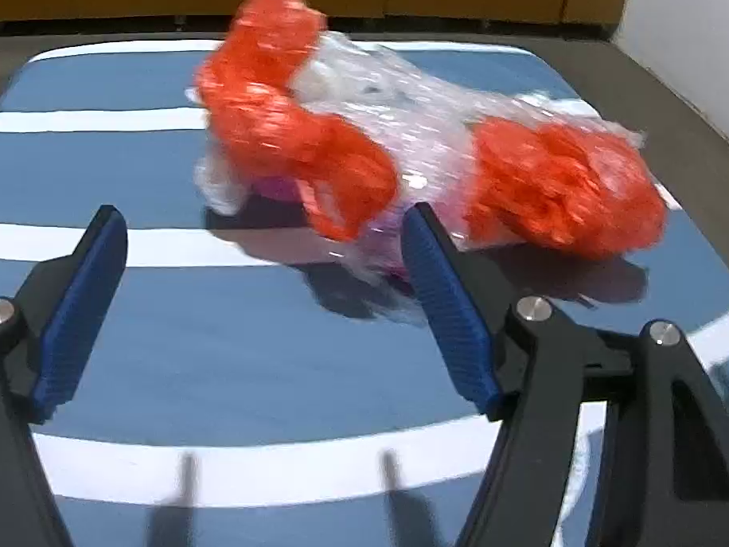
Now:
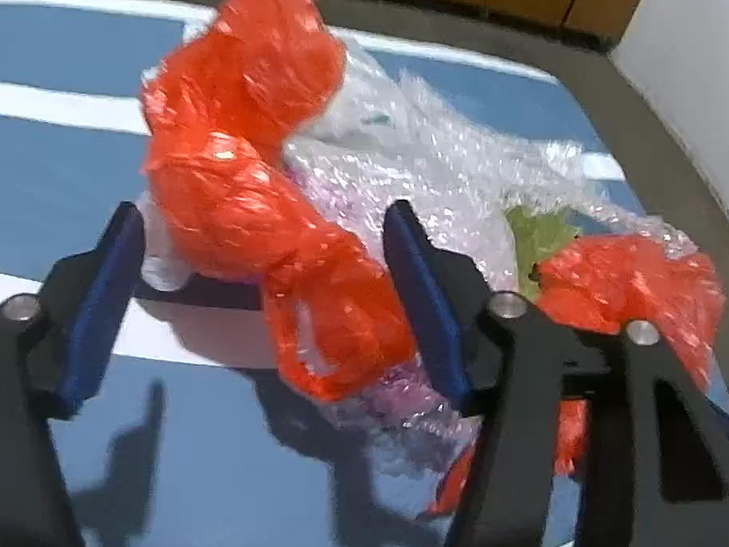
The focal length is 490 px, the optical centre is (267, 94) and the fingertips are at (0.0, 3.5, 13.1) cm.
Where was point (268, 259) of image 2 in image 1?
[294, 149]
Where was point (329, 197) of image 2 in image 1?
[330, 110]
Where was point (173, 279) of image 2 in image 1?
[234, 199]
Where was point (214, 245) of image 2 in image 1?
[257, 150]
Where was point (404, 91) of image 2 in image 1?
[382, 61]
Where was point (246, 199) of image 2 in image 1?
[274, 117]
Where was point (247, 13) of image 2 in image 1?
[263, 10]
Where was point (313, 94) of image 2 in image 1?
[307, 44]
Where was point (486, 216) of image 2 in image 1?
[452, 131]
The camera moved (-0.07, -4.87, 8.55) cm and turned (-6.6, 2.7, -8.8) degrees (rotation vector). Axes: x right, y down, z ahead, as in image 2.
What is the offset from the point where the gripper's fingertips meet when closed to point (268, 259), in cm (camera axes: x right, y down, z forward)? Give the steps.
Same point in image 1: (294, 149)
Lens distortion: small
Corrected for the turn = (294, 149) rotated by (6.6, -2.7, 8.8) degrees = (266, 94)
Shift in y = 94 − 259 = -165 px
Pixels from centre = 94 − 94 = 0 px
Depth = (focal length × move down − pixels from centre × move ahead) ÷ shift = (490 × (-4.87) − 0 × 8.55) ÷ (-165) = (-2386.3 − 0) ÷ (-165) = -2386.3 ÷ (-165) = 14.5 cm
Right of the camera ≈ 0.0 cm
Down from the camera ≈ 5.1 cm
Offset = (right, down, depth) − fingertips = (0.0, 5.1, 14.5) − (0.0, 3.5, 13.1) = (0.0, 1.6, 1.4) cm
Between the fingers? no
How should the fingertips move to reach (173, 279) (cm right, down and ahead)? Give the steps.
Same point in image 1: (234, 199)
Lens distortion: small
Corrected for the turn = (234, 199) rotated by (6.6, -2.7, 8.8) degrees = (200, 134)
Shift in y = 134 − 279 = -145 px
Pixels from centre = 134 − 94 = 40 px
Depth = (focal length × move down − pixels from centre × move ahead) ÷ shift = (490 × (-4.87) − 40 × 8.55) ÷ (-145) = (-2386.3 − 342) ÷ (-145) = -2728.3 ÷ (-145) = 18.8 cm
Right of the camera ≈ -3.8 cm
Down from the camera ≈ 7.6 cm
Offset = (right, down, depth) − fingertips = (-3.8, 7.6, 18.8) − (0.0, 3.5, 13.1) = (-3.8, 4.1, 5.7) cm
Between the fingers? no
